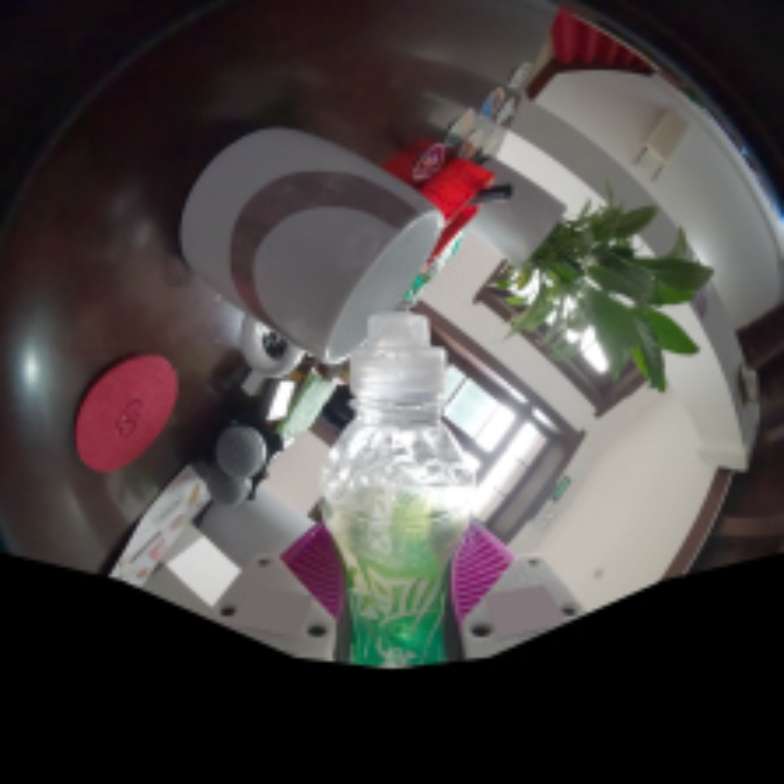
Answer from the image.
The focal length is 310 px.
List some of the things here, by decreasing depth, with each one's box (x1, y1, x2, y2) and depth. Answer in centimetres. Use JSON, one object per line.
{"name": "gray microphone", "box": [217, 427, 266, 480], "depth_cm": 26.1}
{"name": "white cup", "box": [242, 315, 304, 378], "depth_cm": 15.5}
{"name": "white cup", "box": [182, 130, 444, 364], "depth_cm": 8.5}

